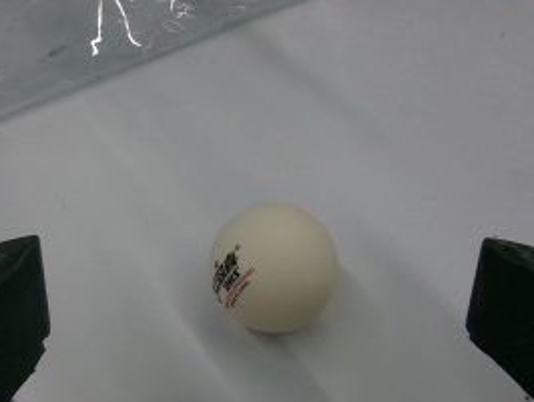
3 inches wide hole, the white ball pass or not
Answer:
yes
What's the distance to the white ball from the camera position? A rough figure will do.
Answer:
approx. 5 inches
